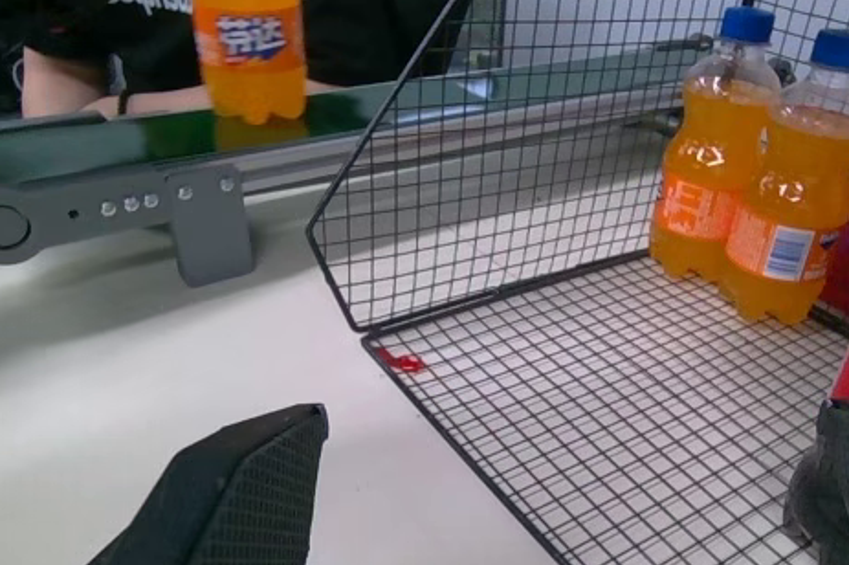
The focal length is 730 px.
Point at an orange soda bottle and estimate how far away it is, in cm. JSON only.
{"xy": [248, 4], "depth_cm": 42.4}
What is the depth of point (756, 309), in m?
0.429
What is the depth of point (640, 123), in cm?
63.7
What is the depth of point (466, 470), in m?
0.322
